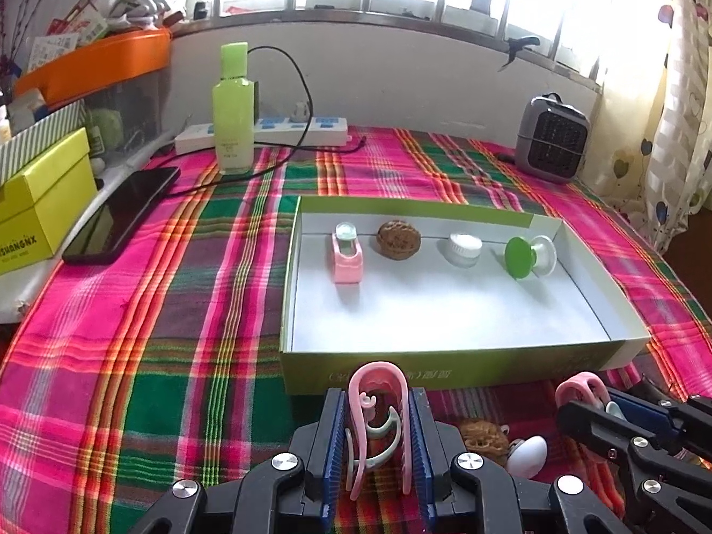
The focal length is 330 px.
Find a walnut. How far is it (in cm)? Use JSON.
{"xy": [397, 238], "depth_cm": 23.0}
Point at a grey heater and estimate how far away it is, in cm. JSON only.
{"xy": [552, 134], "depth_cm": 39.6}
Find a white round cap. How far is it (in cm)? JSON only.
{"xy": [462, 245], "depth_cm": 23.7}
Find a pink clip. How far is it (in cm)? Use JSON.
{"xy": [585, 386], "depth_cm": 13.3}
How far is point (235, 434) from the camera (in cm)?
14.3
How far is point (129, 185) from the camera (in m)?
0.28
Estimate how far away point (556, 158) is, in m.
0.42
